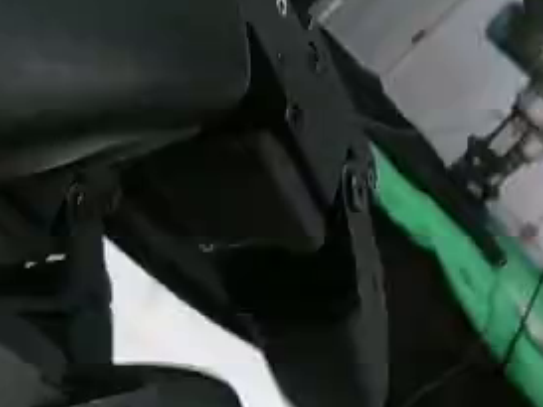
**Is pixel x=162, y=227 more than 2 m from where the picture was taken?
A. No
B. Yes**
A

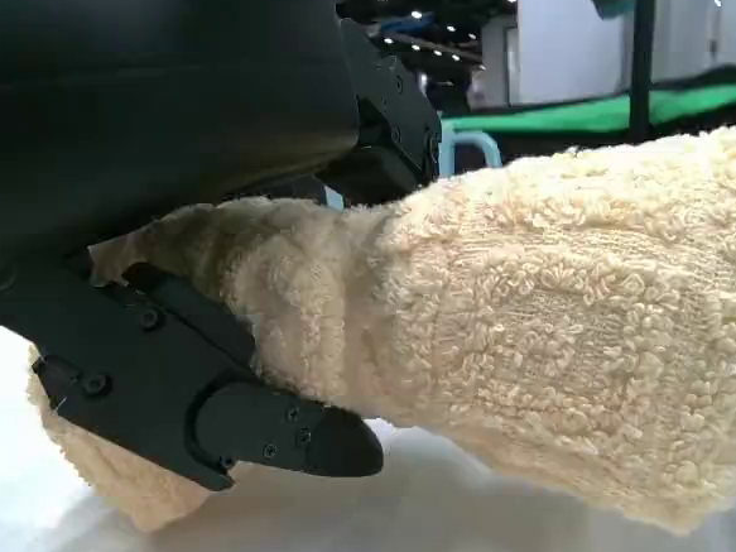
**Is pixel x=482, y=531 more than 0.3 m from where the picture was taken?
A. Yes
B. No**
B

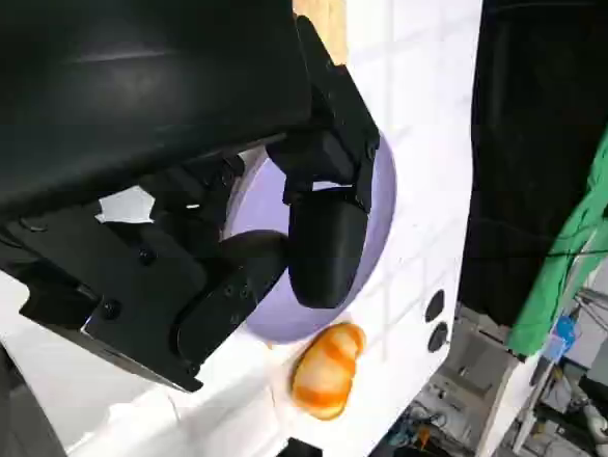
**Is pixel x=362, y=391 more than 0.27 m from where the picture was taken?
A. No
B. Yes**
B

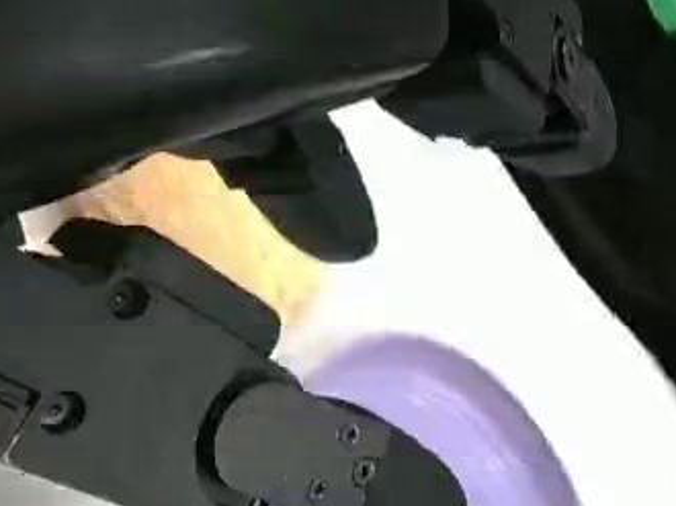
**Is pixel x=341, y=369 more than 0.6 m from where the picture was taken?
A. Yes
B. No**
B

